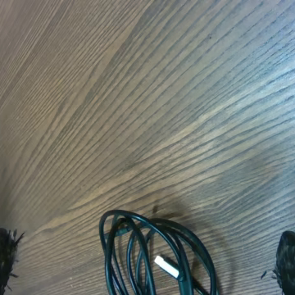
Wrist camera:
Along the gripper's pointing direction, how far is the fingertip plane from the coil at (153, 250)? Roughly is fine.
roughly 0.14 metres
